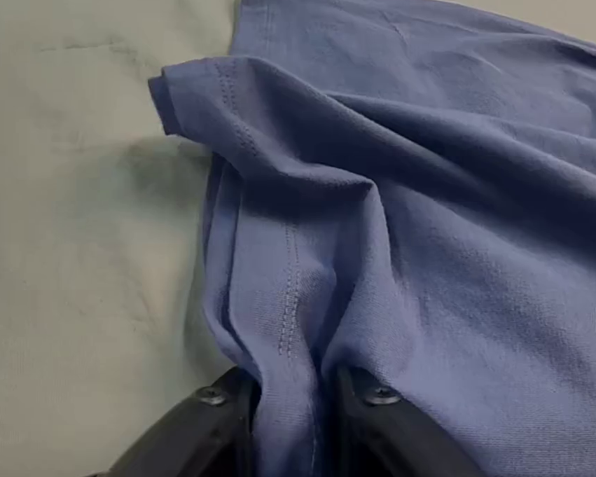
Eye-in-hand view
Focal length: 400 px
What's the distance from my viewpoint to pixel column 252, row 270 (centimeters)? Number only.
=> 11.7
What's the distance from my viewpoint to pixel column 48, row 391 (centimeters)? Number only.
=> 9.8
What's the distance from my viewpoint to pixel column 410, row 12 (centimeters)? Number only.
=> 21.7
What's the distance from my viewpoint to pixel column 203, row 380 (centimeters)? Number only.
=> 10.6
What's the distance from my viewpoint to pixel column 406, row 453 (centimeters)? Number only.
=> 6.6
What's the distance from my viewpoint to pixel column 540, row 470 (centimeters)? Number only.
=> 9.0
